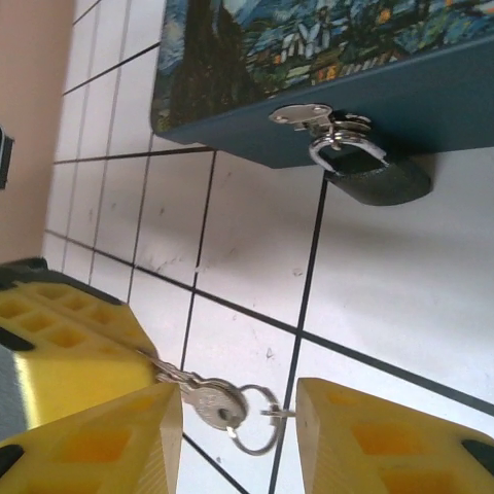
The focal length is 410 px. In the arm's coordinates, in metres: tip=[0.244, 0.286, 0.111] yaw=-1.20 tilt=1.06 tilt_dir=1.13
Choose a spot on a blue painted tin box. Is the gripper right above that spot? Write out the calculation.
Blue painted tin box: at (331, 62)
Going straight down, the gripper lands at: (440, 374)
Offset right in the image ≈ 0.020 m, after correcting for the viewing angle (in raw pixels, the point is left of the landing spot)
Offset up in the image ≈ 0.085 m
Image right, in the arm's axes = (cos(yaw), sin(yaw)) = (cos(-1.20), sin(-1.20)) = (0.362, -0.932)
Image up, in the arm's axes = (-sin(yaw), cos(yaw)) = (0.932, 0.362)
Move = offset right · image right + offset up · image up = 0.020 · (0.362, -0.932) + 0.085 · (0.932, 0.362) = (0.086, 0.012) m
Goal = tip + move = (0.244, 0.286) + (0.086, 0.012) = (0.330, 0.298) m
Distance to move = √(0.086² + 0.012²) = 0.087 m
Lined up (within 0.02 m)? 0.087 ≥ 0.02, so no
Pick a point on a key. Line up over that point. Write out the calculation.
Key: at (213, 399)
Going straight down, the gripper lands at: (440, 374)
Offset right in the image ≈ -0.024 m
Offset up in the image ≈ -0.002 m
Image right, in the arm's axes = (cos(yaw), sin(yaw)) = (cos(-1.20), sin(-1.20)) = (0.362, -0.932)
Image up, in the arm's axes = (-sin(yaw), cos(yaw)) = (0.932, 0.362)
Move = offset right · image right + offset up · image up = -0.024 · (0.362, -0.932) + (-0.002) · (0.932, 0.362) = (-0.011, 0.022) m
Goal = tip + move = (0.244, 0.286) + (-0.011, 0.022) = (0.233, 0.308) m
Distance to move = √((-0.011)² + 0.022²) = 0.025 m
Lined up already (within 0.02 m)? 0.025 ≥ 0.02, so no
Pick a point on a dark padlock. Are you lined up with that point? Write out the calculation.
Dark padlock: at (378, 177)
Going straight down, the gripper lands at: (440, 374)
Offset right in the image ≈ -0.001 m
Offset up in the image ≈ 0.073 m
Image right, in the arm's axes = (cos(yaw), sin(yaw)) = (cos(-1.20), sin(-1.20)) = (0.362, -0.932)
Image up, in the arm's axes = (-sin(yaw), cos(yaw)) = (0.932, 0.362)
Move = offset right · image right + offset up · image up = -0.001 · (0.362, -0.932) + 0.073 · (0.932, 0.362) = (0.068, 0.027) m
Goal = tip + move = (0.244, 0.286) + (0.068, 0.027) = (0.312, 0.313) m
Distance to move = √(0.068² + 0.027²) = 0.073 m
Lined up (within 0.02 m)? 0.073 ≥ 0.02, so no
